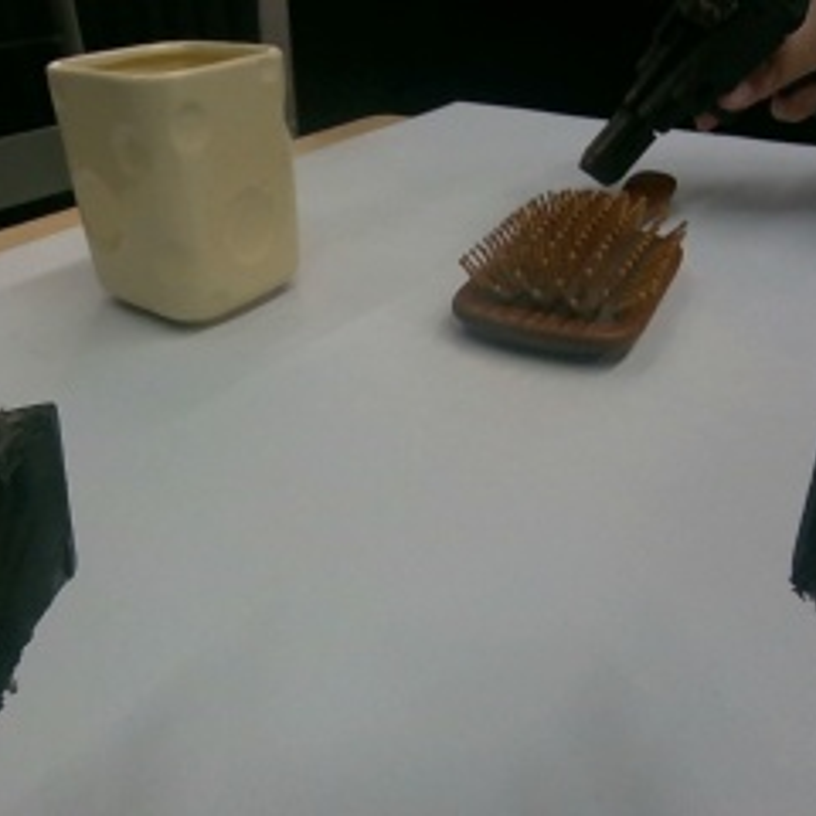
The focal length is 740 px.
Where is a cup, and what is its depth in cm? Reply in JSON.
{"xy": [164, 107], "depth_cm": 28.4}
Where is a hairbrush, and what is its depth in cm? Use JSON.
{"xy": [572, 266], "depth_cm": 31.6}
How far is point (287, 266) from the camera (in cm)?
36.6
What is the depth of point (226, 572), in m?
0.214
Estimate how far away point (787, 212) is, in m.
0.446
